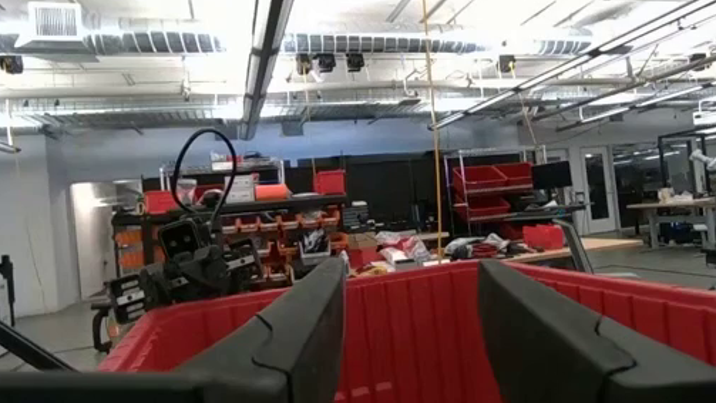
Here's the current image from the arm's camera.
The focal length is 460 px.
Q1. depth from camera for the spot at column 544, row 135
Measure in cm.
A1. Its depth is about 574.0 centimetres.

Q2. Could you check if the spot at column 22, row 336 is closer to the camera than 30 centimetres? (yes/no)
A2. no

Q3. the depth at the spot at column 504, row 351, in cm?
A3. The camera is 8.8 centimetres from the spot at column 504, row 351.

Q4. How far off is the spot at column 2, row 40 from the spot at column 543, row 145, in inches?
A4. Estimated: 217.3 inches.

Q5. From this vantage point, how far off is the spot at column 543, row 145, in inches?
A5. 224.7 inches, roughly.

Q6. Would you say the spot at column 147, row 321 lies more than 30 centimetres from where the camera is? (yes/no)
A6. yes

